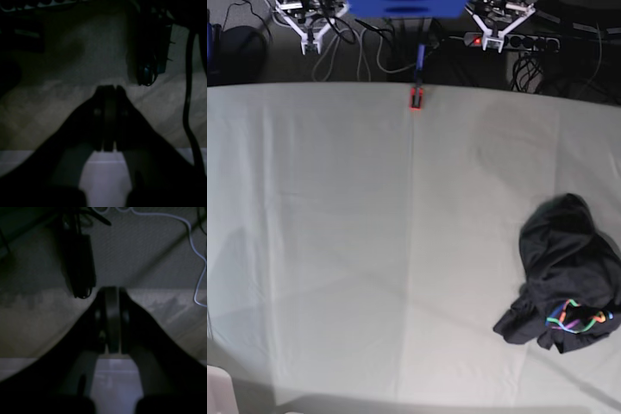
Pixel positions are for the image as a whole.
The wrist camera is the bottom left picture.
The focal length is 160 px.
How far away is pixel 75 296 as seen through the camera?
75.1cm

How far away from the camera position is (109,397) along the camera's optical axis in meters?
0.959

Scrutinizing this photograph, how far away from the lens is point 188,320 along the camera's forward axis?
863 millimetres

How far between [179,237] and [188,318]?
46.3cm

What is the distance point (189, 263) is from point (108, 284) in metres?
0.371

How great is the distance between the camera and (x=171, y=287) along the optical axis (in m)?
0.735

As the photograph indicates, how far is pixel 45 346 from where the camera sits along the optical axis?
1.069 m

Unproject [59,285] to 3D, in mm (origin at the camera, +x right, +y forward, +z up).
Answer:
(-205, 770, 118)

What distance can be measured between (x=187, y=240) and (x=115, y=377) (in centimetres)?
87.3

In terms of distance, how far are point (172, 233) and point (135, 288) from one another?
0.275 m

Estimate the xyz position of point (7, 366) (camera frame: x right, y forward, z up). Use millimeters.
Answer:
(-643, 1120, -378)

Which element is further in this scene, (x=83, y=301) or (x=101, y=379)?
(x=101, y=379)

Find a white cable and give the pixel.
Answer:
[200, 279]

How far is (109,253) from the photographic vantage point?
64.5cm

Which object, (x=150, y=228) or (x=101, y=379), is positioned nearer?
(x=150, y=228)

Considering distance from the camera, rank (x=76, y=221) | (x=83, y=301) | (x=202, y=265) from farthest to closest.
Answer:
1. (x=83, y=301)
2. (x=202, y=265)
3. (x=76, y=221)

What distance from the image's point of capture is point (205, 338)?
0.960 meters

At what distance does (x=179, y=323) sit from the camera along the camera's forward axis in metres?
0.885
